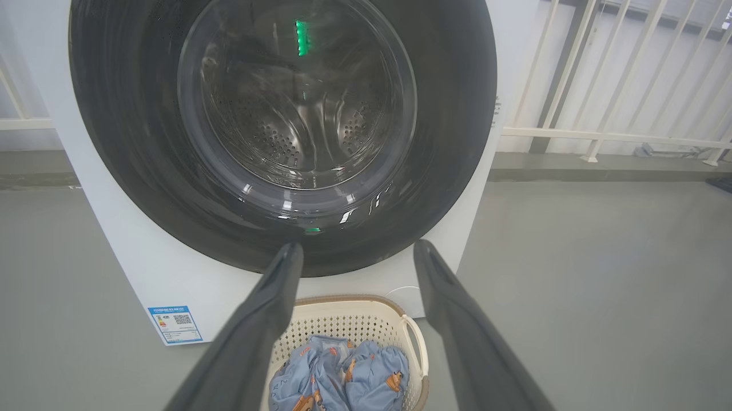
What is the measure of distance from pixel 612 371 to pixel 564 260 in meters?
0.36

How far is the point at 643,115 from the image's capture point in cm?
129.2

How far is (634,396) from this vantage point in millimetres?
516

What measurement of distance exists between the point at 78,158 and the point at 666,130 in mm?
2106

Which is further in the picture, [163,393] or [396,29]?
[163,393]

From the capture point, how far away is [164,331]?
1.666 feet

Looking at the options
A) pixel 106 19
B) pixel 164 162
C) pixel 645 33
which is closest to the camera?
pixel 106 19

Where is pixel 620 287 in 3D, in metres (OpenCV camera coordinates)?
(0.710, 0.247, 0.768)

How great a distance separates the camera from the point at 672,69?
1184 mm

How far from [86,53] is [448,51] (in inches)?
14.75

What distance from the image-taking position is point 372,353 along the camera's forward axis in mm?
520

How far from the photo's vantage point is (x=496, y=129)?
0.42 metres

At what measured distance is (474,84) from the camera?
1.104ft

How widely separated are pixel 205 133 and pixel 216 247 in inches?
6.24

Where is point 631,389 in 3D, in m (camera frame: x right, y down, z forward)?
(0.524, 0.375, 0.528)

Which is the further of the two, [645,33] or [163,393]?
[645,33]

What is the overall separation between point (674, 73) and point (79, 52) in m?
1.96

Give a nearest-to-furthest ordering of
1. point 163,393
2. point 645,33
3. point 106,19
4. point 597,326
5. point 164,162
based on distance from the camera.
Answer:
point 106,19 < point 164,162 < point 163,393 < point 597,326 < point 645,33

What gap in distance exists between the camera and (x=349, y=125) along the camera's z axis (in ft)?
1.41

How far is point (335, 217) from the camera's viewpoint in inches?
17.47

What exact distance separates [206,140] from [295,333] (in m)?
0.37

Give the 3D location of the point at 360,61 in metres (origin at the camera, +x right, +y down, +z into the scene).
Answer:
(-0.007, -0.180, 0.369)

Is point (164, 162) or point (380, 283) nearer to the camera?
point (164, 162)
